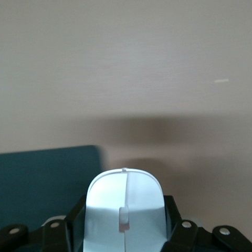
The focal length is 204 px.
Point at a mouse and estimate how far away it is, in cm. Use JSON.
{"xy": [123, 207], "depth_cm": 13.4}
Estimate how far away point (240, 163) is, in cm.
20.7
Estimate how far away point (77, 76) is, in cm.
19.9
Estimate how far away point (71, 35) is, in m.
0.194
